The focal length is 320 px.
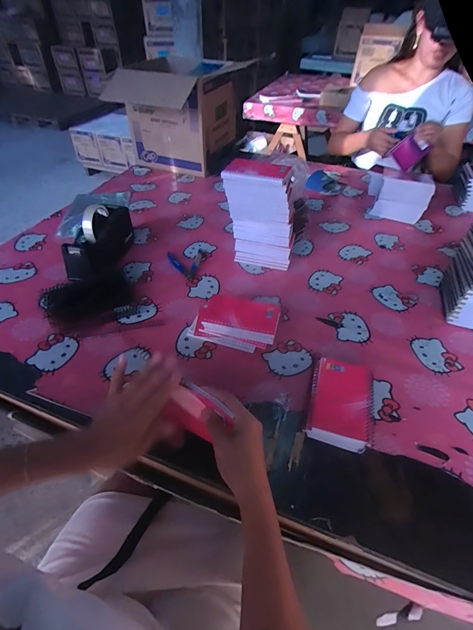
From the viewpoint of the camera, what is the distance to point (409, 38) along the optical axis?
3.821 ft

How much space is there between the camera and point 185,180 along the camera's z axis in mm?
1163

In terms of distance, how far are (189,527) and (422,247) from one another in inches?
33.80

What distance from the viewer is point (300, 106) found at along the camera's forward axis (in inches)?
82.51

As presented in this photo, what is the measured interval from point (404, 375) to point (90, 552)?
58.2cm

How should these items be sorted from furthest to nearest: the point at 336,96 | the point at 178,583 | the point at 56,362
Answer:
the point at 336,96 → the point at 56,362 → the point at 178,583

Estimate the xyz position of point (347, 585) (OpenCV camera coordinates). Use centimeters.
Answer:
(35.4, 86.8, 102.5)

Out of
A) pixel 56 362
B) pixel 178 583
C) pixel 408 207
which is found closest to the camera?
pixel 178 583

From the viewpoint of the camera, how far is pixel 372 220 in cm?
98.2

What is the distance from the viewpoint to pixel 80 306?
63.2 centimetres

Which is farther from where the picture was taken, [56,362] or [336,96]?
[336,96]

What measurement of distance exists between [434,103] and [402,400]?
1.232 metres

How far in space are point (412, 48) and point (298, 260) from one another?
1.039 m

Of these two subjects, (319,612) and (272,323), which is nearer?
(272,323)

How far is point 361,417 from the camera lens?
1.528 ft

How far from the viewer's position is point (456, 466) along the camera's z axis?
448 millimetres

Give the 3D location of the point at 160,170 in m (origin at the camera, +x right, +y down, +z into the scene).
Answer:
(-0.287, -0.547, 1.206)

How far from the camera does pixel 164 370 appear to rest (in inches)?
16.44

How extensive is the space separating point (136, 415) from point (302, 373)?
0.929 ft

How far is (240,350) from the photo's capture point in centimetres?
58.8

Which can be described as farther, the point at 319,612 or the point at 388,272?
the point at 319,612

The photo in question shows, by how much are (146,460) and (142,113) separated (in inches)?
44.31

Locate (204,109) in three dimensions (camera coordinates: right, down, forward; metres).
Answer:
(-0.107, -0.675, 1.051)
